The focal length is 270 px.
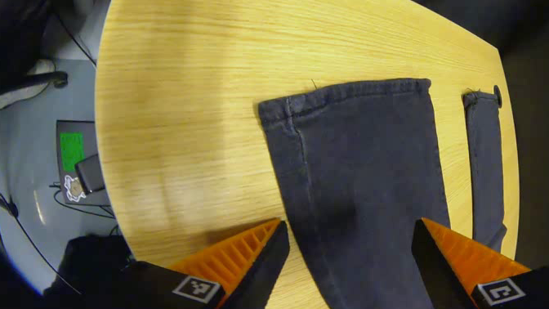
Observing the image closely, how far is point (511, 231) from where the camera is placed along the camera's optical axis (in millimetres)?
410

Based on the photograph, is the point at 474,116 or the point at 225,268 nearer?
the point at 225,268

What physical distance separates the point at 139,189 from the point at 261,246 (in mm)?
69

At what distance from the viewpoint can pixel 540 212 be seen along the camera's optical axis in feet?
1.27

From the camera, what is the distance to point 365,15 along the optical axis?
19.5 centimetres

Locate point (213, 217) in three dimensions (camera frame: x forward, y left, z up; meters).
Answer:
(0.139, 0.035, -0.039)

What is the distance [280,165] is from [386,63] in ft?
0.48

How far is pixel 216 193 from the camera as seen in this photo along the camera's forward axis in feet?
0.46

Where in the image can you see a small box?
[73, 158]

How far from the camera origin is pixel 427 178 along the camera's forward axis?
8.71 inches

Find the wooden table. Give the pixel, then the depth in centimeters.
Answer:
(204, 69), 13.7 centimeters

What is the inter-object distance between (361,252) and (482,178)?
0.849ft

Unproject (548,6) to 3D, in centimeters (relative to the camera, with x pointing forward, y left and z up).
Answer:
(23.6, -58.1, 37.6)

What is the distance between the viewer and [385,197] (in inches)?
7.58

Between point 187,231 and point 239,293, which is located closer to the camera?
point 239,293

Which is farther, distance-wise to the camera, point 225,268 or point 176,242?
point 176,242

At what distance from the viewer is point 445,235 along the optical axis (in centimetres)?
10.5

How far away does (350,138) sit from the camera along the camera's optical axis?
17.8 centimetres

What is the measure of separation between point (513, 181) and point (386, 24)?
0.53 m
